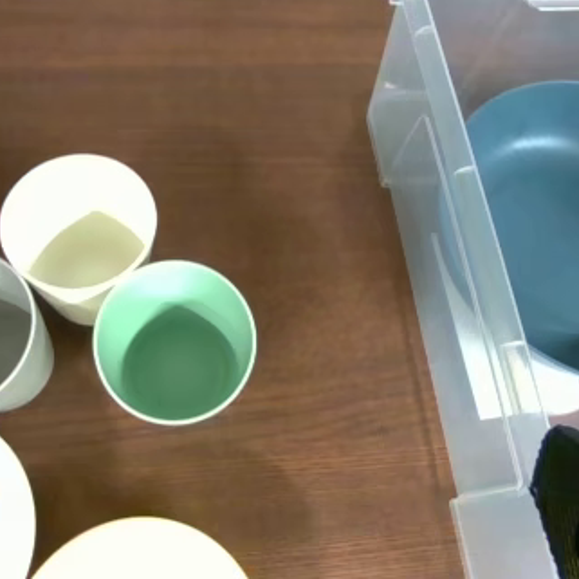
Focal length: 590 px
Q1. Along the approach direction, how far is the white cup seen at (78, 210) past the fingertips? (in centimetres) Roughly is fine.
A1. 25 centimetres

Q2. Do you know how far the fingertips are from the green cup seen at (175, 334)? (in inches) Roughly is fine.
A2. 10 inches

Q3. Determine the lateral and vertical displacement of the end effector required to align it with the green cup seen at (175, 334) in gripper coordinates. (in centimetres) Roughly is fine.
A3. left 5 centimetres, down 13 centimetres

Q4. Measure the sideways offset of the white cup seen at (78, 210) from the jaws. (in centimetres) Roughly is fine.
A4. left 11 centimetres

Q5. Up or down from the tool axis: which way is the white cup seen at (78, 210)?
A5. down

